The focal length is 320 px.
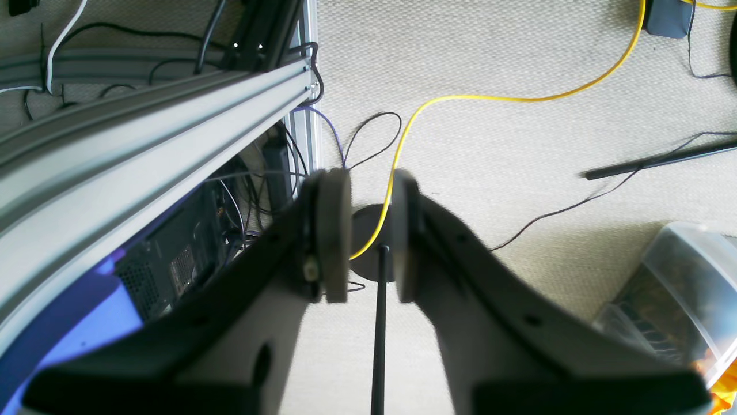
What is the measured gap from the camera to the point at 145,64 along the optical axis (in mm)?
597

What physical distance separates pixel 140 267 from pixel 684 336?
1.033 meters

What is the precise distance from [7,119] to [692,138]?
1482 millimetres

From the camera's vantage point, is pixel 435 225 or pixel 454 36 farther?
pixel 454 36

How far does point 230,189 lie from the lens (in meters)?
0.669

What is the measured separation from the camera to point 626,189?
0.681m

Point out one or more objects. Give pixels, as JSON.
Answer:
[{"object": "clear plastic bin", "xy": [673, 288]}, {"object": "yellow cable", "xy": [522, 100]}]

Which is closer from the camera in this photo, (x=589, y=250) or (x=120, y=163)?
(x=120, y=163)

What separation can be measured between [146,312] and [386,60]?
0.584 meters

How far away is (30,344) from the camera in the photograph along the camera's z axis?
0.400 ft

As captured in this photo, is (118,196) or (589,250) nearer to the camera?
(118,196)

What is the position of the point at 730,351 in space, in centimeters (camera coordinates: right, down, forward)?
(67.7, 26.8, 57.4)

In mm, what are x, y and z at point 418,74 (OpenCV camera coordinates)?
(93, -253, 598)

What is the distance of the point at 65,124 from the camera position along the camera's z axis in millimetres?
163

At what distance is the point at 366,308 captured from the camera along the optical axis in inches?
36.27

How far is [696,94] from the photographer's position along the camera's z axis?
1.905 ft

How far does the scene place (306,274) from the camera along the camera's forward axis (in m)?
0.095

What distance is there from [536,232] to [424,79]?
450 millimetres
